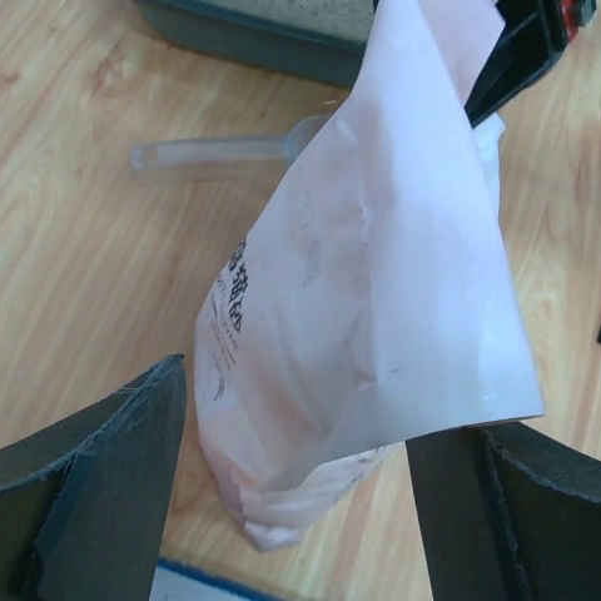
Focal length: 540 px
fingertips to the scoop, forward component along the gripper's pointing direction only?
around 23.6 cm

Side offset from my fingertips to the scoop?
7.2 cm to the left

